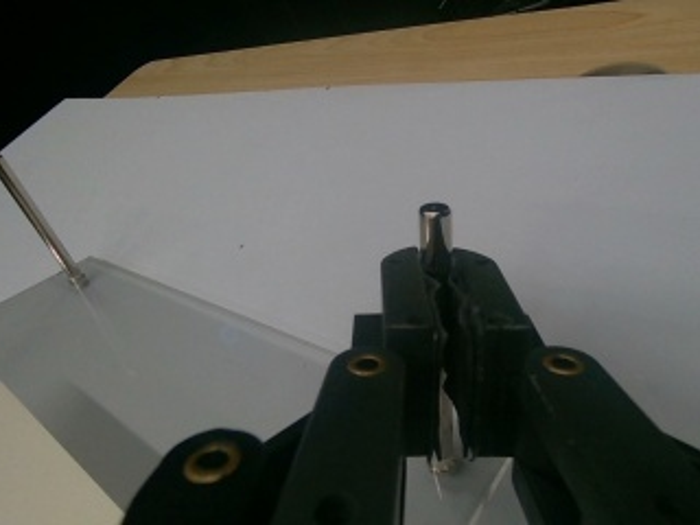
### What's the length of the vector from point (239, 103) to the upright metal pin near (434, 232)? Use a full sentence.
The straight-line distance between point (239, 103) and the upright metal pin near (434, 232) is 0.275 m.

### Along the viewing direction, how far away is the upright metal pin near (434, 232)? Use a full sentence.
Along the camera's viewing axis, the upright metal pin near (434, 232) is 0.093 m out.

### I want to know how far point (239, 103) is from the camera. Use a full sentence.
The range from the camera to point (239, 103) is 0.332 m.

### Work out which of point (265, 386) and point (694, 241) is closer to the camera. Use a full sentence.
The nearer to the camera, of point (265, 386) and point (694, 241), is point (694, 241).

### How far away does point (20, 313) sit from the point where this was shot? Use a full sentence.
Point (20, 313) appears at a camera distance of 0.269 m.

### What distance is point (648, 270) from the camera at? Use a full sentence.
Point (648, 270) sits 0.130 m from the camera.

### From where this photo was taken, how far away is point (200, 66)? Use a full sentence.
Relative to the camera, point (200, 66) sits at a depth of 0.484 m.

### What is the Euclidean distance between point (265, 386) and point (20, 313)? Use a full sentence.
The actual distance between point (265, 386) and point (20, 313) is close to 0.180 m.

